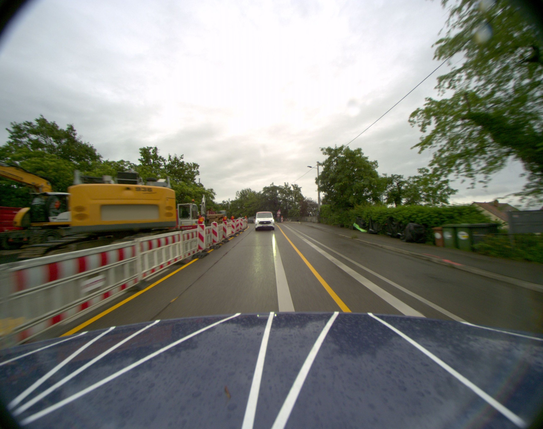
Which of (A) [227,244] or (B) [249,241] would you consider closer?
(A) [227,244]

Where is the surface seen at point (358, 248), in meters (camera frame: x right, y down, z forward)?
(4.18, 1.53, 9.28)

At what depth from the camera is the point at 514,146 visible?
786cm

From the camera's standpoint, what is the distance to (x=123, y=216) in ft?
20.2

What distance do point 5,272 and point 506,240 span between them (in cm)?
1603

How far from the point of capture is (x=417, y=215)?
29.9 ft

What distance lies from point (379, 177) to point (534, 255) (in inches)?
590

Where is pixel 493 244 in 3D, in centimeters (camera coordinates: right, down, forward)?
(710, 90, 613)

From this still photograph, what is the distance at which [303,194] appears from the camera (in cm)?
5073

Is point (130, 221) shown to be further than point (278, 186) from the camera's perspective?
No

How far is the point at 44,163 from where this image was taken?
617 inches

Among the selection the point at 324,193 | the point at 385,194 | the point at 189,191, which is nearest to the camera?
the point at 385,194

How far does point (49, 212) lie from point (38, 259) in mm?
7533

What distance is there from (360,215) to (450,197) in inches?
358

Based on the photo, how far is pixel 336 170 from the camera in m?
21.3

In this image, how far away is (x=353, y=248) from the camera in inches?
365

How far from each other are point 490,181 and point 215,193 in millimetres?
26392

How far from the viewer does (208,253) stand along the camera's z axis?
28.5ft

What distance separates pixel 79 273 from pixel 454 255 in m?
10.8

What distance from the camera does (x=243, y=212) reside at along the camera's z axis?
62.8 meters

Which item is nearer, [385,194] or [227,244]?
[227,244]

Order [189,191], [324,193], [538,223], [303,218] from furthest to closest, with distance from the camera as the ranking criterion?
[303,218], [189,191], [324,193], [538,223]

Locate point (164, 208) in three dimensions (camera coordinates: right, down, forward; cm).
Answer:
(-404, -32, 711)
